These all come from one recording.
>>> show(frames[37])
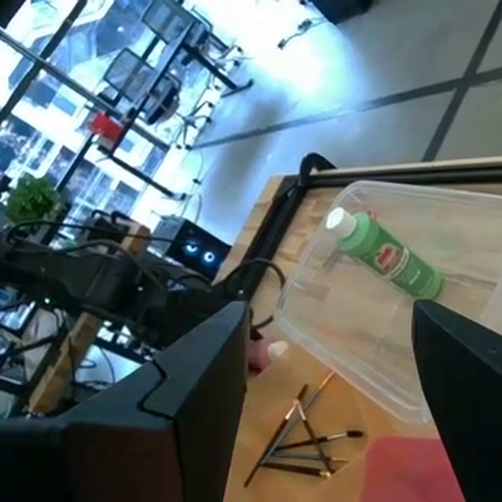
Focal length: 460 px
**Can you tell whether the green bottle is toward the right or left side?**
right

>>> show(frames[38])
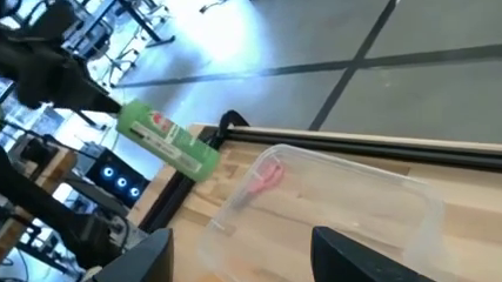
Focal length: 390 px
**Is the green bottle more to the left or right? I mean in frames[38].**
left

